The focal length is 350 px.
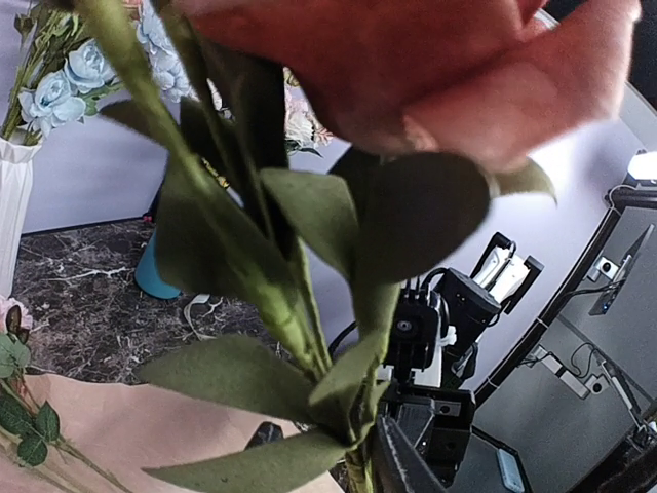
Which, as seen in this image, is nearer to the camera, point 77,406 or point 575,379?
point 77,406

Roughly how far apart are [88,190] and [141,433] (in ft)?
1.70

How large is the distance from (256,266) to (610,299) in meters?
0.95

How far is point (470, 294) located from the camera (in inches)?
9.86

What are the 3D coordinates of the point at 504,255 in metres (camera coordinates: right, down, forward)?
(0.260, 0.011, 0.449)

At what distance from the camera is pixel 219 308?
71.8 centimetres

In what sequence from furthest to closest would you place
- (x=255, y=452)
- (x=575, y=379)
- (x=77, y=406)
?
(x=575, y=379) → (x=77, y=406) → (x=255, y=452)

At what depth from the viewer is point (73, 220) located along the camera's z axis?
0.63m

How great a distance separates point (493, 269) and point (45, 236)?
0.76 meters

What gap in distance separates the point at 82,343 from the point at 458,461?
1.585ft

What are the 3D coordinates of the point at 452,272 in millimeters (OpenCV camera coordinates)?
(102, 19, 258)

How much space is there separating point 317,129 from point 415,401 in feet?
1.69

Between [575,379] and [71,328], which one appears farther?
[575,379]

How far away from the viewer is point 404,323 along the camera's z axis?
18.1 centimetres

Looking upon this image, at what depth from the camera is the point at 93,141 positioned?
1.857 feet

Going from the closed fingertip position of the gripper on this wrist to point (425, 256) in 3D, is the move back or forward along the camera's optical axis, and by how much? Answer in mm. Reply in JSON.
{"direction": "back", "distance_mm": 26}

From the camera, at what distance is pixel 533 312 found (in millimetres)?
760

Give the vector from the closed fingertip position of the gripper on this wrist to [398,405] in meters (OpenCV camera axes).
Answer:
(0.044, 0.039, 0.098)

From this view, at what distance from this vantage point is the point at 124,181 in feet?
2.40

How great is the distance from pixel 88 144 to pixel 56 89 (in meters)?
0.35

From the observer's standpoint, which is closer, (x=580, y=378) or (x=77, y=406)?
(x=77, y=406)

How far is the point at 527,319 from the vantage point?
765mm

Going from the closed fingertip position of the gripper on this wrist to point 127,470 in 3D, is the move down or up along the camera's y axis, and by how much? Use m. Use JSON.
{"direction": "down", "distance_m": 0.195}

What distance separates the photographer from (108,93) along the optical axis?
0.33m

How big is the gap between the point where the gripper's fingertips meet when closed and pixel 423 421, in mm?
109

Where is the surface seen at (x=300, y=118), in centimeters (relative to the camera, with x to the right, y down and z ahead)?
(-3.4, -22.2, 57.9)

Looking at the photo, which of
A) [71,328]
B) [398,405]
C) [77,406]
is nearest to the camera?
[398,405]
